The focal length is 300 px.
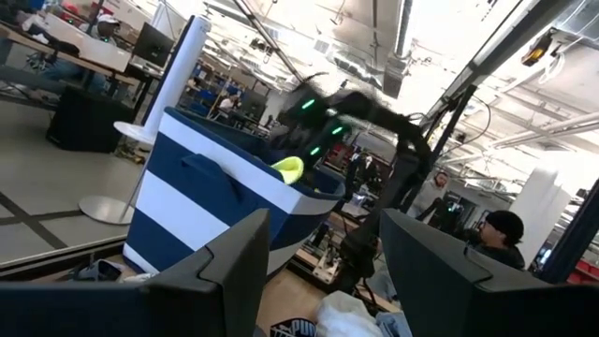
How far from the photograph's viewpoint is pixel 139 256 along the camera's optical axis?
48.9 cm

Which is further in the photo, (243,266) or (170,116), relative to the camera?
(170,116)

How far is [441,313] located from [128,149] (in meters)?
4.237

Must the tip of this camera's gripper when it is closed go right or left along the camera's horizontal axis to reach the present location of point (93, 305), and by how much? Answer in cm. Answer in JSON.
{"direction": "left", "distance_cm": 3.4}

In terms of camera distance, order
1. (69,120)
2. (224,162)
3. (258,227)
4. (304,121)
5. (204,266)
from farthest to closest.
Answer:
(69,120) → (304,121) → (224,162) → (258,227) → (204,266)

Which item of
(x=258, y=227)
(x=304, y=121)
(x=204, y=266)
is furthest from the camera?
(x=304, y=121)

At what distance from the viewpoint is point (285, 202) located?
1.320 ft

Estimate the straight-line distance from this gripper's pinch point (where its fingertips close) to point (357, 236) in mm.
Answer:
657

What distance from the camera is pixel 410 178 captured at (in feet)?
2.354

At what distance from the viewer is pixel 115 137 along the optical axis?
3.460 meters

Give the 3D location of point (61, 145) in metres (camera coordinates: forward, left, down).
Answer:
(3.016, 2.417, -0.254)

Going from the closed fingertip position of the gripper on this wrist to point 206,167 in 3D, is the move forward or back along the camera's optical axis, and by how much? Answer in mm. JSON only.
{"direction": "forward", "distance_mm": 308}

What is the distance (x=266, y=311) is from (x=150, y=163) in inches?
13.23

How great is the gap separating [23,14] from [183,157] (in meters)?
3.611

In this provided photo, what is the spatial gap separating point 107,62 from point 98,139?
862mm

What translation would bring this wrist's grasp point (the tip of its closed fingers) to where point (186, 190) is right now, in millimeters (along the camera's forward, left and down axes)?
(343, 182, 10)

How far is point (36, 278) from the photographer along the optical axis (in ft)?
1.248

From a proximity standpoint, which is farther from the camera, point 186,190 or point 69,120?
point 69,120

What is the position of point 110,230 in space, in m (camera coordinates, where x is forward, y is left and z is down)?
(2.159, 1.370, 0.431)

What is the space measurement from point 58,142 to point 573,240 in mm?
3876

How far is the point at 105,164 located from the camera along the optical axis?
10.585 feet

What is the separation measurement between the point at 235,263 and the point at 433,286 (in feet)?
0.155

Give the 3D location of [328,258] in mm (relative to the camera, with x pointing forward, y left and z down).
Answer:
(905, -82, 263)

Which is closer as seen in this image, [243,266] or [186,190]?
[243,266]

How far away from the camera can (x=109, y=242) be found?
19.67 inches

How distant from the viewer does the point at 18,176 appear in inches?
87.69

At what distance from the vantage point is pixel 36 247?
5.482ft
